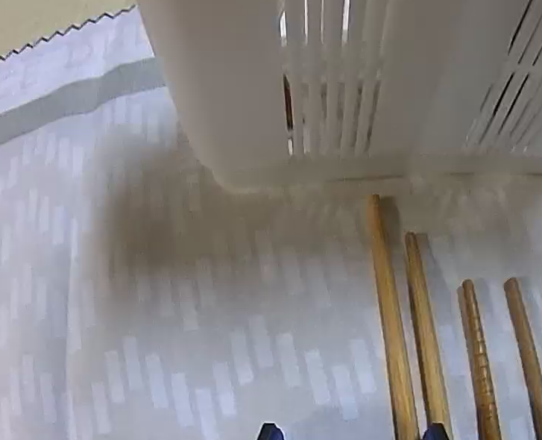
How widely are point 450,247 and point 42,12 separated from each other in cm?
27.4

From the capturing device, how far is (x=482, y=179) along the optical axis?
154mm

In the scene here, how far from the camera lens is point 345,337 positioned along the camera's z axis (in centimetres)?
13.3

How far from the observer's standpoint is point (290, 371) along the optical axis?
0.13 metres

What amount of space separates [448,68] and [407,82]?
11 millimetres

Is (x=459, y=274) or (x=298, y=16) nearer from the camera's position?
(x=298, y=16)

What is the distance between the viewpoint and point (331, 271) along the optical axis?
144 mm

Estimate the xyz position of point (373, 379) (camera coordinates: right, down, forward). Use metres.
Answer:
(0.030, 0.047, 0.126)

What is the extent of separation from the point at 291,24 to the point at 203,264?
0.08m

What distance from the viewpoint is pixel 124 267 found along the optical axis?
0.15 metres

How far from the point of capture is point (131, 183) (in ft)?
0.55

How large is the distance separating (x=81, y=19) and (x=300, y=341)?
21.9 cm

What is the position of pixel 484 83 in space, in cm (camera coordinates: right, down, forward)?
(5.4, -3.8, 10.8)

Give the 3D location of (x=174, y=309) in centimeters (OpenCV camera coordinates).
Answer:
(-3.1, 2.7, 14.4)

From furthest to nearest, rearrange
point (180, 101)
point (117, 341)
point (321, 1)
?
point (117, 341)
point (180, 101)
point (321, 1)

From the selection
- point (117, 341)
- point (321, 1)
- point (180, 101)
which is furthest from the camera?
point (117, 341)

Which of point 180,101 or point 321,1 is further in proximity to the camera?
point 180,101

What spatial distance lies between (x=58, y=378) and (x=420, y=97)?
0.14m

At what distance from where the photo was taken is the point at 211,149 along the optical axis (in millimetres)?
137

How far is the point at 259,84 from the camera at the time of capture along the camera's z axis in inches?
4.34

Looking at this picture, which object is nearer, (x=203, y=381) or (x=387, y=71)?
(x=387, y=71)

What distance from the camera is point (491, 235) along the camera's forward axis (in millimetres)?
144

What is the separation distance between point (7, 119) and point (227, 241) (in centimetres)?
14.3
